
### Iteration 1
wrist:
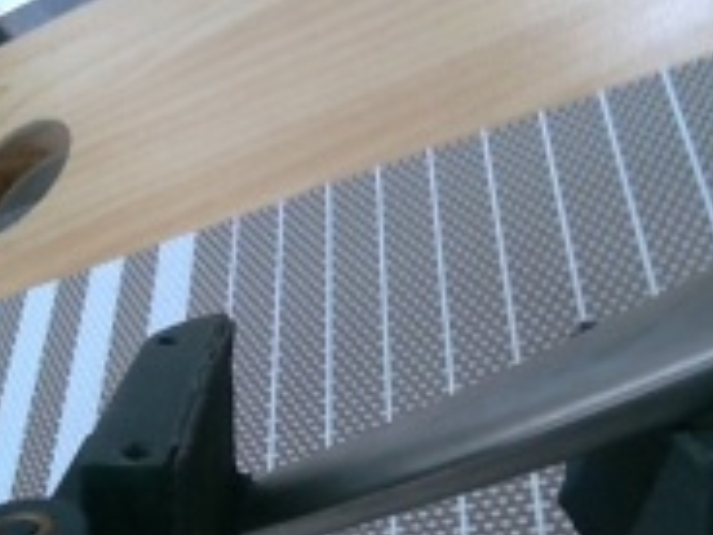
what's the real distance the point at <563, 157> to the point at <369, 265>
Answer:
4cm
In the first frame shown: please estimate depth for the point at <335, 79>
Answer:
22cm

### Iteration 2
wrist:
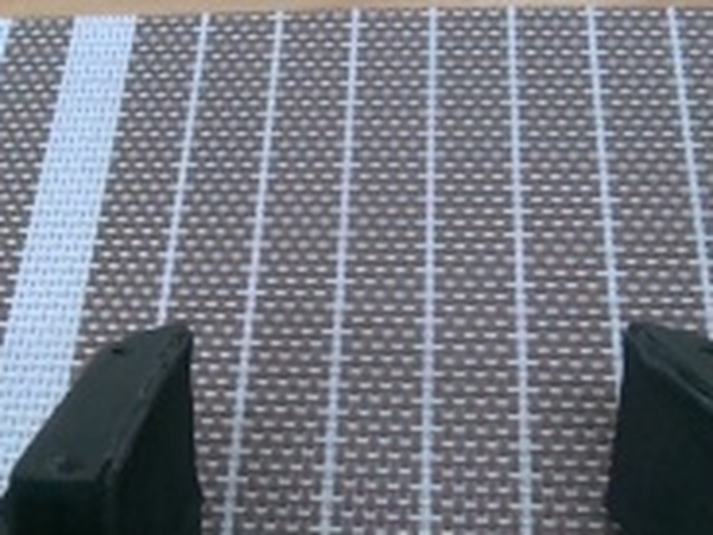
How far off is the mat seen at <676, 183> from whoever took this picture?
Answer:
12cm
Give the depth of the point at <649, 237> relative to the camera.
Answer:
12cm
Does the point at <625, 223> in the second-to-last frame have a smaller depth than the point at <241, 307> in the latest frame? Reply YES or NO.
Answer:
NO
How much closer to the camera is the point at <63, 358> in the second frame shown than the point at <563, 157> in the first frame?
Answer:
6cm

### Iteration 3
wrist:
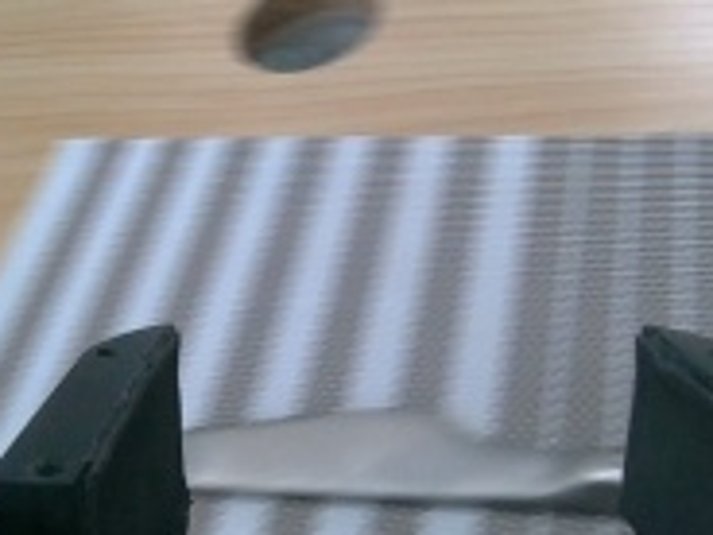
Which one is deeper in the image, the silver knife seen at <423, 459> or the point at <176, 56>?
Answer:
the point at <176, 56>
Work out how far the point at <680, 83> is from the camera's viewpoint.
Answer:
22cm
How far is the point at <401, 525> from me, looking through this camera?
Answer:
17cm
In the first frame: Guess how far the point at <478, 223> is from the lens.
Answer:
17cm
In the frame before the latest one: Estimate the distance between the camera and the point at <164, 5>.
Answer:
14cm
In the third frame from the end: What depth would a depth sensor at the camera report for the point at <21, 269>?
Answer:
23cm
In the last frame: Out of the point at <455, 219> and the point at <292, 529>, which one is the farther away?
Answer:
the point at <455, 219>
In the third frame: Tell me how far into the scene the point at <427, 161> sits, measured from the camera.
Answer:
23cm
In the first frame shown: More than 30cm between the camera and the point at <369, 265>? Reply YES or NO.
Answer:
NO
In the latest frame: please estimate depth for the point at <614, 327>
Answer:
19cm
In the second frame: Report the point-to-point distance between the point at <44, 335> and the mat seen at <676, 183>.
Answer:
9cm
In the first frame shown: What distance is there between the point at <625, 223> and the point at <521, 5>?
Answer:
7cm
